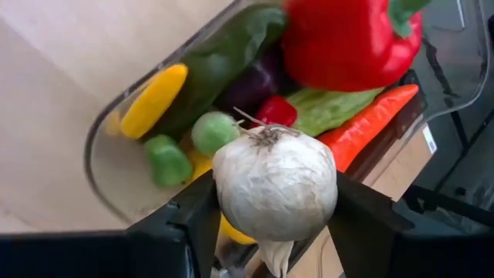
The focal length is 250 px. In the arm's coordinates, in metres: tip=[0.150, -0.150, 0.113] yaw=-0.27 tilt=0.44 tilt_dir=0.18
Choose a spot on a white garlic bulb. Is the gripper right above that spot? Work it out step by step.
White garlic bulb: at (274, 184)
Where the gripper would land: (271, 183)
Error right in the picture: about -0.013 m
Error up in the picture: about 0.011 m
Picture right, in the arm's axes = (cos(yaw), sin(yaw)) = (cos(-0.27), sin(-0.27)) = (0.964, -0.267)
Picture up, in the arm's axes = (-sin(yaw), cos(yaw)) = (0.267, 0.964)
Move = error right * picture right + error up * picture up = -0.013 * (0.964, -0.267) + 0.011 * (0.267, 0.964) = (-0.010, 0.014) m
Goal = tip + move = (0.150, -0.150) + (-0.010, 0.014) = (0.140, -0.136) m
Length of the move = sqrt((-0.010)^2 + 0.014^2) = 0.017 m
Lined up (within 0.02 m)? 0.017 < 0.02, so yes
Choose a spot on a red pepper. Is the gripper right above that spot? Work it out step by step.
Red pepper: at (351, 38)
Where the gripper would land: (271, 183)
Error right in the picture: about 0.048 m
Error up in the picture: about 0.065 m
Picture right, in the arm's axes = (cos(yaw), sin(yaw)) = (cos(-0.27), sin(-0.27)) = (0.964, -0.267)
Picture up, in the arm's axes = (-sin(yaw), cos(yaw)) = (0.267, 0.964)
Move = error right * picture right + error up * picture up = 0.048 * (0.964, -0.267) + 0.065 * (0.267, 0.964) = (0.064, 0.050) m
Goal = tip + move = (0.150, -0.150) + (0.064, 0.050) = (0.214, -0.100) m
Length of the move = sqrt(0.064^2 + 0.050^2) = 0.081 m
Lined up (within 0.02 m)? 0.081 >= 0.02, so no
